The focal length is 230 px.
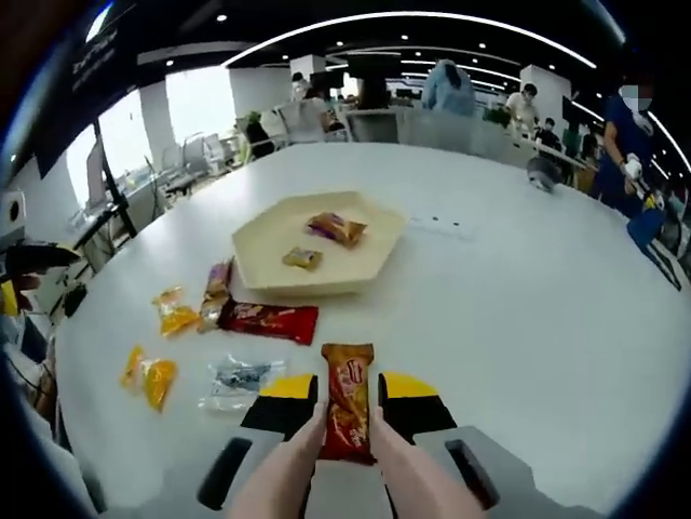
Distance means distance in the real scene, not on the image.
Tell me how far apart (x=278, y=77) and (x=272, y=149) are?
4.72 meters

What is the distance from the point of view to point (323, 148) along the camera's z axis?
0.79 m

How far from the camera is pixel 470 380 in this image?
14.5 cm

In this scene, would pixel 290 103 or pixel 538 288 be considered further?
pixel 290 103

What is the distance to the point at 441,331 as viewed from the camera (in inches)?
7.20

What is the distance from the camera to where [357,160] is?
0.60m

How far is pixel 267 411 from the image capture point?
0.221 ft

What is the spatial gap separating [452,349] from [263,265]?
0.22 metres

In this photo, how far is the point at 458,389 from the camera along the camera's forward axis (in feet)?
0.46

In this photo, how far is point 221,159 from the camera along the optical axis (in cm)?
342.1

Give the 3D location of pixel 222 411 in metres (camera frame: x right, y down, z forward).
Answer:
(-0.101, 0.113, 0.134)

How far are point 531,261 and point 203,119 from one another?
18.438ft

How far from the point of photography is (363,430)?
97 mm

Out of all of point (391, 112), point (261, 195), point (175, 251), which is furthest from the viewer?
point (391, 112)

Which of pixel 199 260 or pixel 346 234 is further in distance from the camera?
pixel 199 260

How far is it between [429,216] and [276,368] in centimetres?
29.4

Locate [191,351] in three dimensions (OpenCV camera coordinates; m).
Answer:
(-0.155, 0.082, 0.174)

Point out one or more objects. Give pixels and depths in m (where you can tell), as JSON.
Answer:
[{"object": "clear plastic packet", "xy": [240, 380]}, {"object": "cream-coloured hexagonal tray", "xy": [323, 276]}, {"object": "round white table", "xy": [518, 314], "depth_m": 0.182}, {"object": "orange-brown wrapped snack bar", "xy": [347, 401], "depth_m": 0.114}, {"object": "dark red wrapped bar", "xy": [269, 320], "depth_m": 0.189}]
